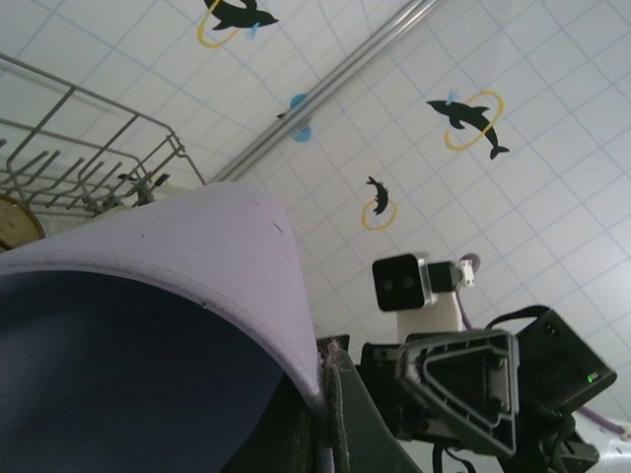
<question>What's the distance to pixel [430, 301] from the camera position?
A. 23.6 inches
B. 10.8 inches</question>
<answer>B</answer>
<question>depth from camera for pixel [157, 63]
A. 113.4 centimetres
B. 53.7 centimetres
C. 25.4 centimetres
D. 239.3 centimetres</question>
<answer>B</answer>
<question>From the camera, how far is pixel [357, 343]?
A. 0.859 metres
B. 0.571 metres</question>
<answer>A</answer>
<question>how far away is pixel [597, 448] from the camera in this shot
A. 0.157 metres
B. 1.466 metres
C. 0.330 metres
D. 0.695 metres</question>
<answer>C</answer>
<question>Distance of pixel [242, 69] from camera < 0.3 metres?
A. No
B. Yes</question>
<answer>A</answer>
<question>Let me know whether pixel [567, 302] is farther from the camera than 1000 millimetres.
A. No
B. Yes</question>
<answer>A</answer>
